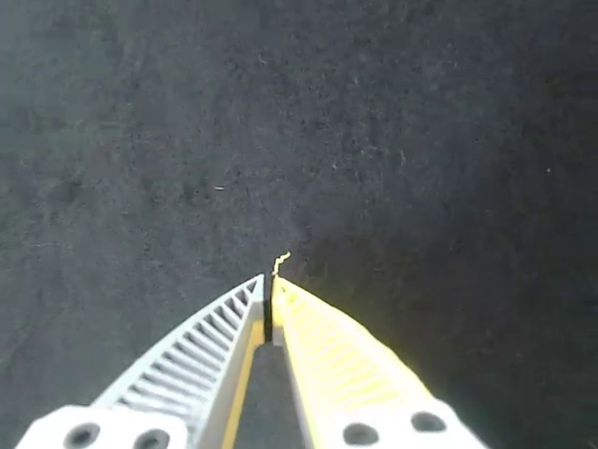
(1) Quick one: the spot at pixel (105, 15) or the spot at pixel (246, 255), which is farther out from the camera?
A. the spot at pixel (246, 255)
B. the spot at pixel (105, 15)
Solution: B
(2) How far away does the spot at pixel (66, 239) sit from the point where this was shot?
A. 17.3 cm
B. 27.4 cm
Solution: A
(3) What's the range from the camera to the spot at pixel (76, 317)?
A. 16.7 cm
B. 9.8 cm
C. 48.8 cm
D. 28.6 cm
Solution: A
(4) Depth of the spot at pixel (361, 221) from the viewer?
A. 14.7 cm
B. 32.3 cm
C. 6.7 cm
D. 71.0 cm
Solution: A
